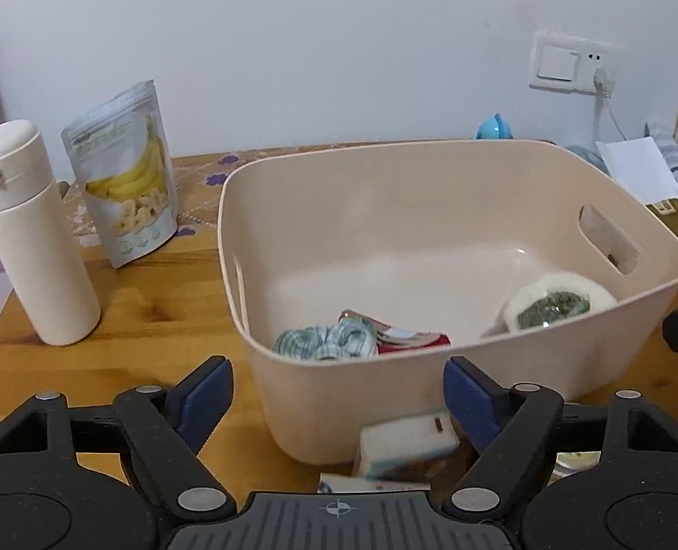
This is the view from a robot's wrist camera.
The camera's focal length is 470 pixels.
how far away is pixel (224, 106) from pixel (573, 334)
(A) 123.7 cm
(B) 80.5 cm
(C) 190.0 cm
(D) 52.4 cm
(D) 52.4 cm
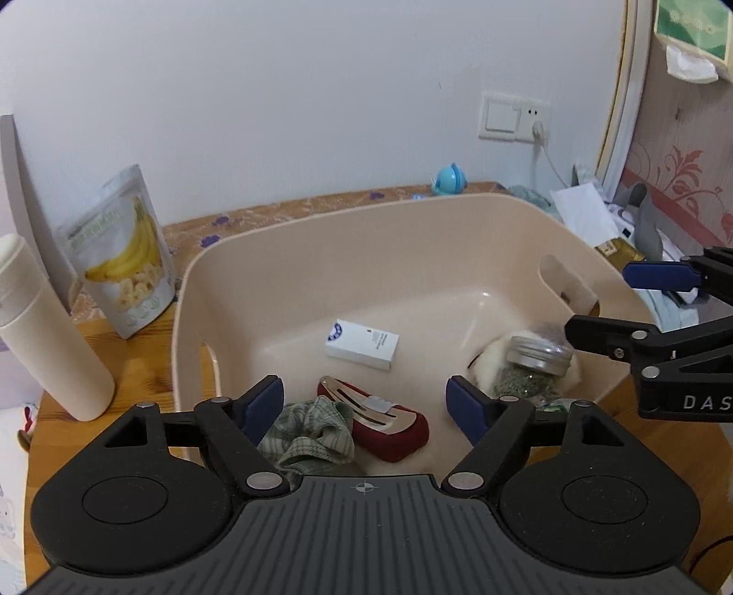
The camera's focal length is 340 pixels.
how far away is pixel (124, 199) from pixel (302, 20)
(A) 17.9 cm
(B) 60.2 cm
(C) 9.8 cm
(D) 32.9 cm
(D) 32.9 cm
